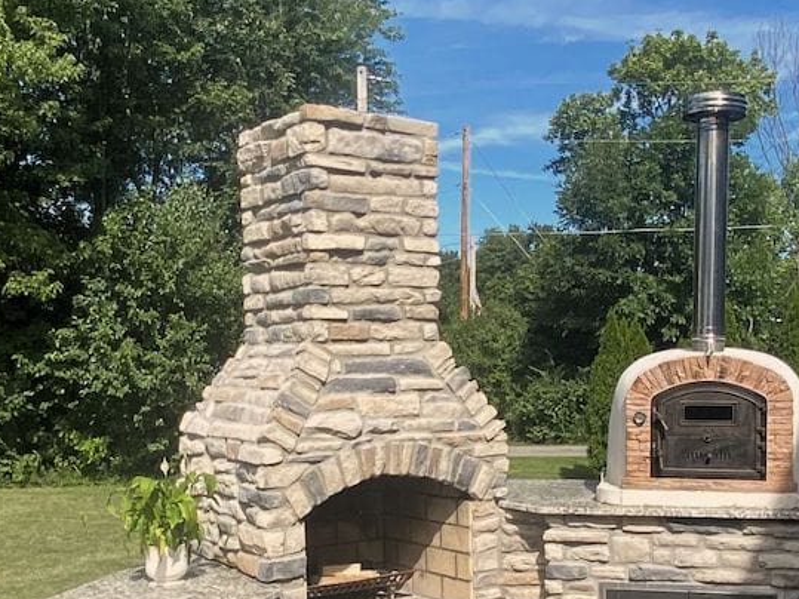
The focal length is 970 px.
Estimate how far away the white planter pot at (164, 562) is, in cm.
462.9
